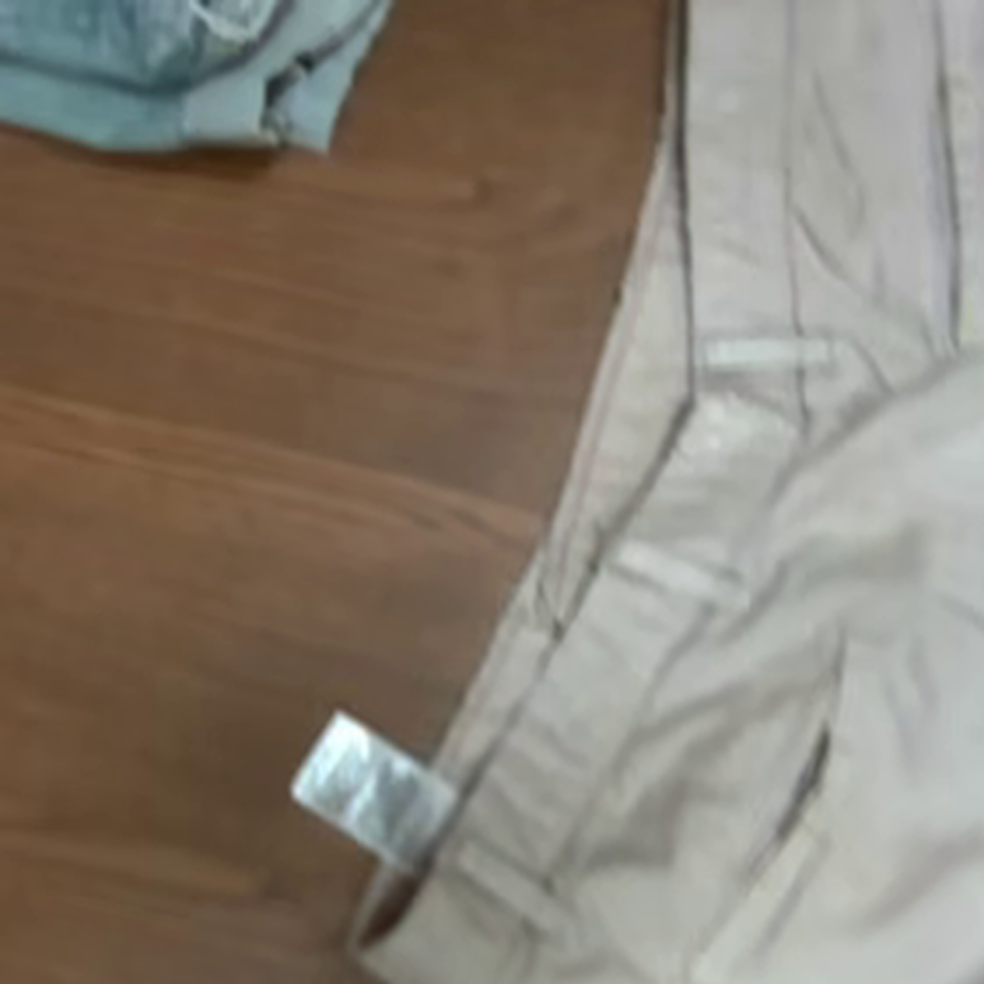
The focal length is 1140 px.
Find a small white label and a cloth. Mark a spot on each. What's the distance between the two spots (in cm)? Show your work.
Small white label: at (369, 789), depth ~ 43.5 cm
Cloth: at (106, 71), depth ~ 43.2 cm
Difference in the image plane ~ 29.2 cm
Depth difference = 43.5 - 43.2 = 0.3 cm
Distance = sqrt(difference in the image plane**2 + depth difference**2) = sqrt(29.2**2 + 0.3**2) = 29.2 cm
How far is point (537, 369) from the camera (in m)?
0.441
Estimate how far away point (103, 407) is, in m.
0.452
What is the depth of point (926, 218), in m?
0.434
